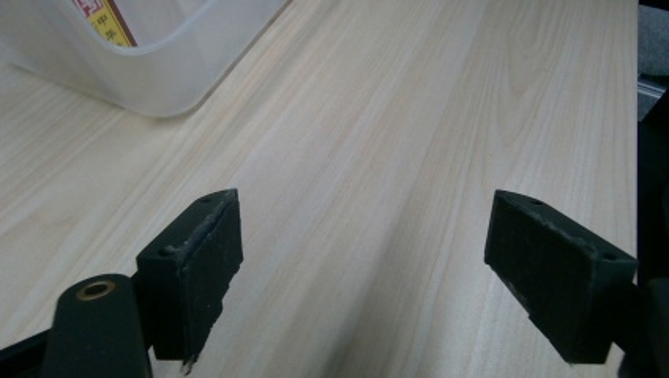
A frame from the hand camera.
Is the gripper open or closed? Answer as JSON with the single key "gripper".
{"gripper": "open"}

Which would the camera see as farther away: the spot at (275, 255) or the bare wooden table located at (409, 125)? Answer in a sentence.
As for the spot at (275, 255) and the bare wooden table located at (409, 125), the farther away is the bare wooden table located at (409, 125).

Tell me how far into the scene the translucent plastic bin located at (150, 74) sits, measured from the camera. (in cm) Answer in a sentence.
The z-distance from the camera to the translucent plastic bin located at (150, 74) is 14.5 centimetres.

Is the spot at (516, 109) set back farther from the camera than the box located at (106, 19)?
yes

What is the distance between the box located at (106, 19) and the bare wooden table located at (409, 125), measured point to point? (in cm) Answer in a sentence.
The real-world distance between the box located at (106, 19) and the bare wooden table located at (409, 125) is approximately 15.6 centimetres.

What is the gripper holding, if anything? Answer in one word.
Nothing

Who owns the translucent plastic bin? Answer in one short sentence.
I can't tell from the photo who owns the bin.

